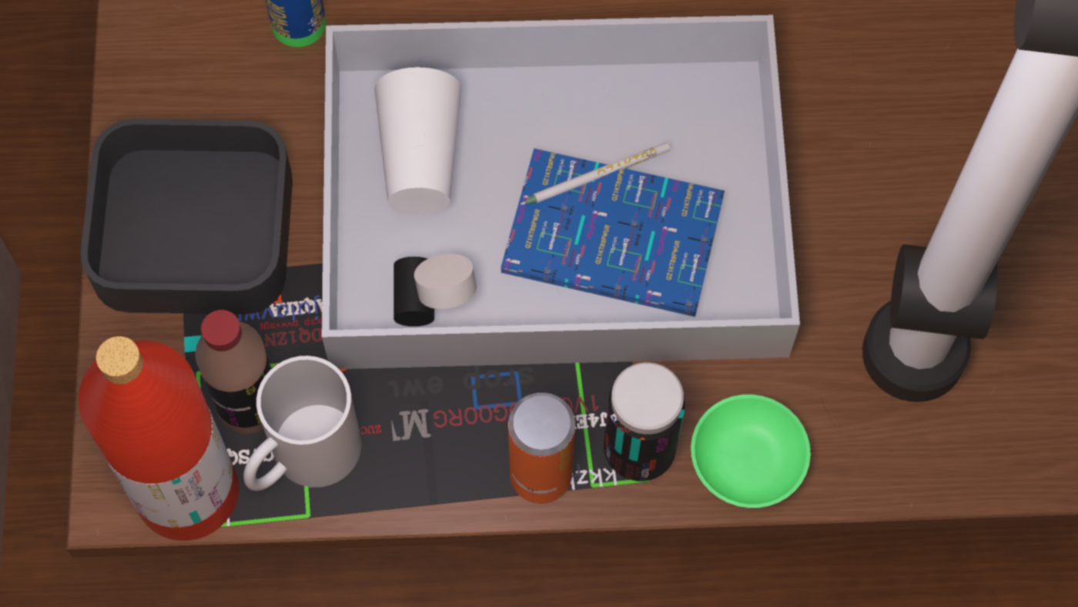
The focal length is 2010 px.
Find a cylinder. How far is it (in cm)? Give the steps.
Pixel: (445, 281)
Edges: (417, 287), (473, 275)
Apparent size = sqrt((473 - 417)^2 + (287 - 275)^2) = 57 px
Actual size ≈ 4.9 cm
Depth = focal length * actual size / apparent size = 2010 * 4.9 / 57 = 172.8 cm
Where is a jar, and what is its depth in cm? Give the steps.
Pixel: (644, 421)
Edges: (607, 415), (680, 427)
Apparent size = sqrt((680 - 607)^2 + (427 - 415)^2) = 74 px
Actual size ≈ 5.9 cm
Depth = focal length * actual size / apparent size = 2010 * 5.9 / 74 = 160.3 cm
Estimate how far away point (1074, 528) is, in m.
2.38
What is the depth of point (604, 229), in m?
1.78
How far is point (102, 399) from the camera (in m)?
1.45
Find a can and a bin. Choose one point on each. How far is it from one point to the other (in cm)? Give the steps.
Can: pixel (541, 447), depth ≈ 158.1 cm
Bin: pixel (188, 216), depth ≈ 180.3 cm
Gap in the image plane ≈ 37.0 cm
Depth gap = 180.3 - 158.1 = 22.2 cm
Straight-line distance = sqrt(gap in the image plane^2 + depth gap^2) = sqrt(37.0^2 + 22.2^2) = 43.1 cm
